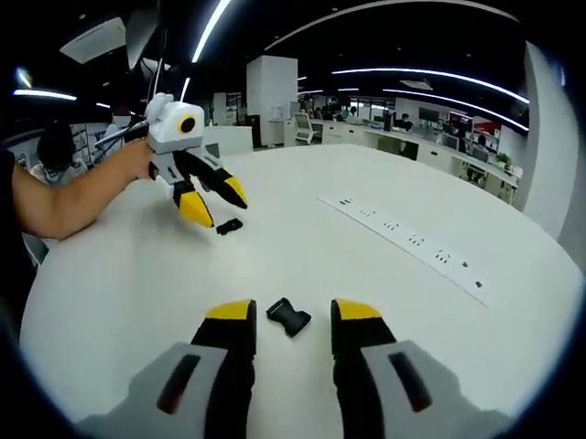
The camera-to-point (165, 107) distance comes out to 0.187 m.
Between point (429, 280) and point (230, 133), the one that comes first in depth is point (429, 280).
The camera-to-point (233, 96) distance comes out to 4.692 m.
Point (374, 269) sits 0.170 m from the camera.
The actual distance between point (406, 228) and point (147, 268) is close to 0.321 m.
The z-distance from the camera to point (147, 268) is 0.164 m.
